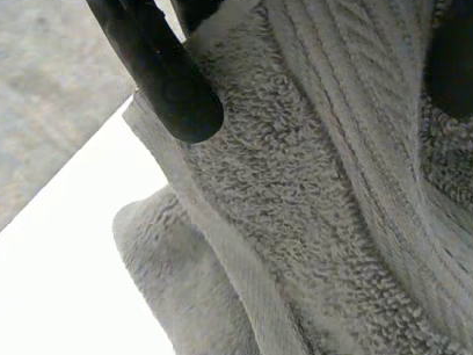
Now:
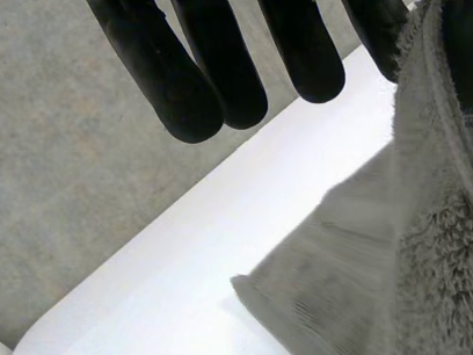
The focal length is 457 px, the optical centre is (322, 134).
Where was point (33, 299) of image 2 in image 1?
out of view
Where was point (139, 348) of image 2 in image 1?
out of view
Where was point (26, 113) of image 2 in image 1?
out of view
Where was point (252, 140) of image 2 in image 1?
[13, 226]
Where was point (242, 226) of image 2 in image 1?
out of view
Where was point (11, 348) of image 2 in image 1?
out of view
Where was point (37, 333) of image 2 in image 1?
out of view
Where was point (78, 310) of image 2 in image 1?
out of view
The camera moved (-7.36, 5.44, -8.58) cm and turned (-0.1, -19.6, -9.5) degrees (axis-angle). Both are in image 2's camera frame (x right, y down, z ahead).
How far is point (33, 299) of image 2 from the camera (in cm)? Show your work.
Same point in image 1: out of view, so can't triangulate
Estimated depth ~ 64.2 cm
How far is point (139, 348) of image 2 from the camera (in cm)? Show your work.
Same point in image 1: out of view, so can't triangulate
Estimated depth ~ 44.8 cm
